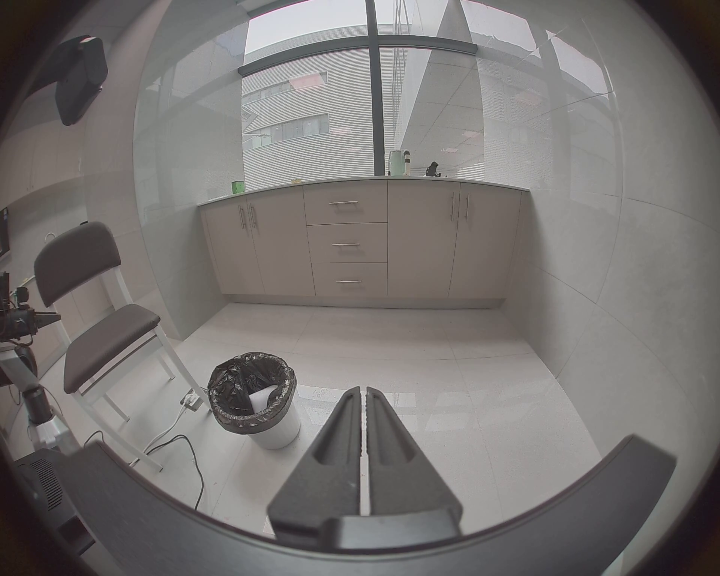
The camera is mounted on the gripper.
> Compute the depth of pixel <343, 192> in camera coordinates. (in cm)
94.0 centimetres
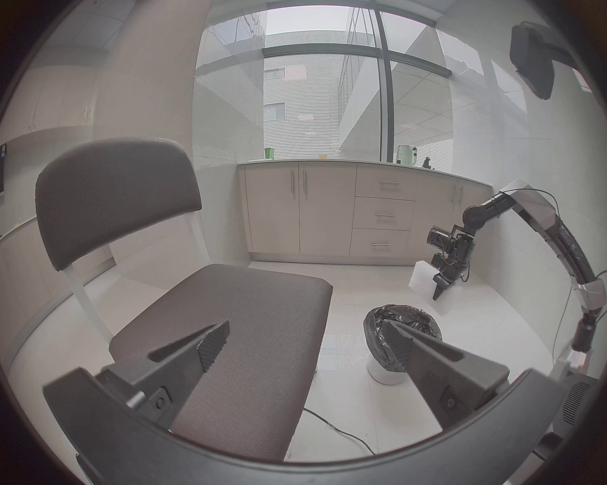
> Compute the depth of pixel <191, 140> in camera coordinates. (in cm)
55.4 centimetres
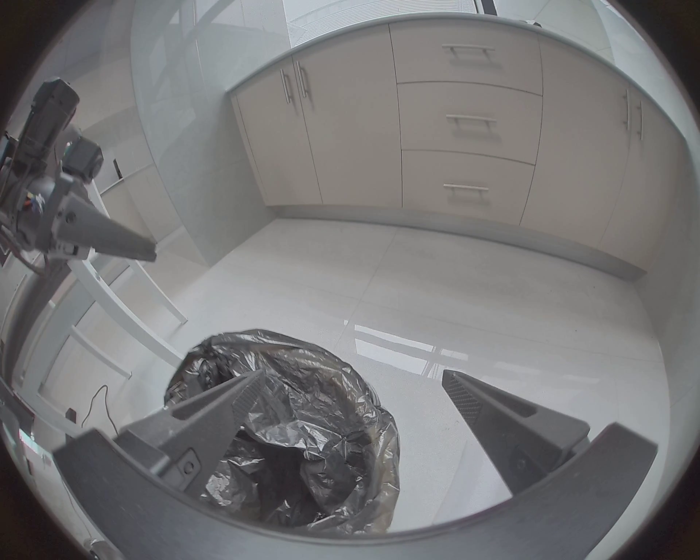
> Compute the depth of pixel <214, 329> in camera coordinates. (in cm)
52.8 centimetres
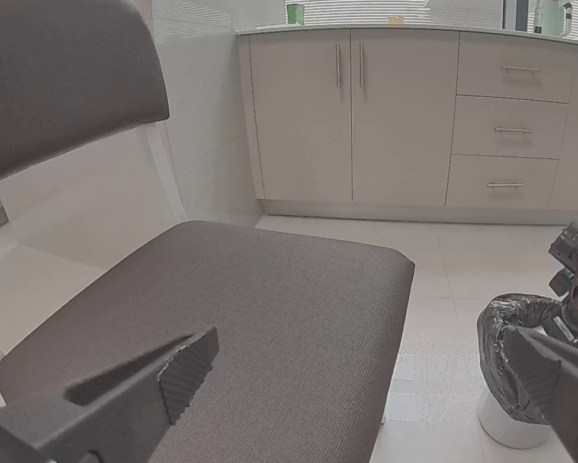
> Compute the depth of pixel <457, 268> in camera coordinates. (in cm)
96.0 centimetres
